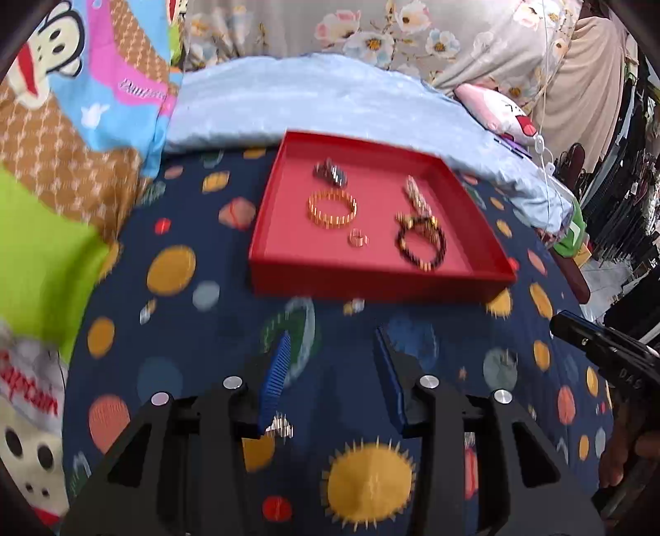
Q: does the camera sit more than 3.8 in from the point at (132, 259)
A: Yes
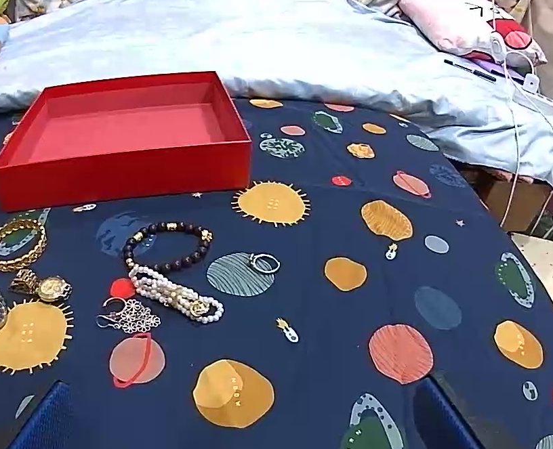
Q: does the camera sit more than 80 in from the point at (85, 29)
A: No
